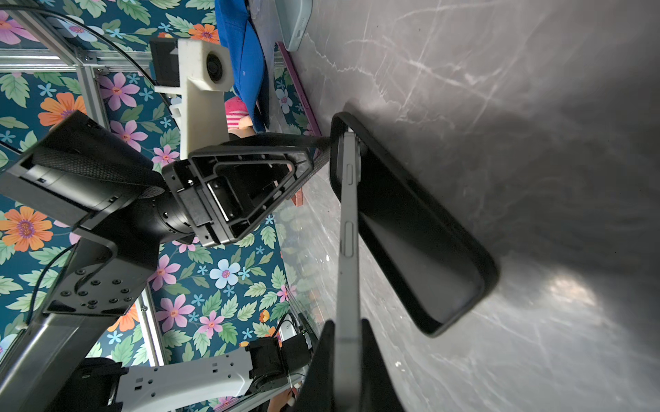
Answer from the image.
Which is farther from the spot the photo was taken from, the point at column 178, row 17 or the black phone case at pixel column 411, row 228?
the point at column 178, row 17

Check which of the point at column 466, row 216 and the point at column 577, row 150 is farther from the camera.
the point at column 466, row 216

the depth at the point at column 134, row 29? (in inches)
22.7 inches

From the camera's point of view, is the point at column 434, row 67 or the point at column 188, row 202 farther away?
the point at column 188, row 202

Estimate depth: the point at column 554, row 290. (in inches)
3.2 inches

